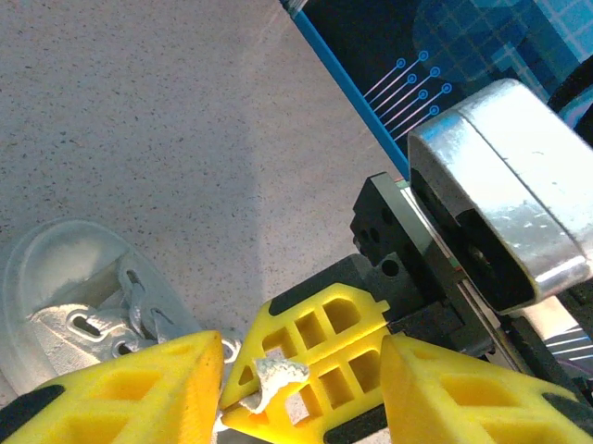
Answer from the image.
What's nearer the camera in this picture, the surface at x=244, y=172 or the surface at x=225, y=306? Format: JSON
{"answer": "surface at x=225, y=306"}

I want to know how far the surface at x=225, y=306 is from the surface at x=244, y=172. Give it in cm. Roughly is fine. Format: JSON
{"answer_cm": 16}

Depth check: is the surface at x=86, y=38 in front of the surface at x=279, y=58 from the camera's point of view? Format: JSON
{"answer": true}

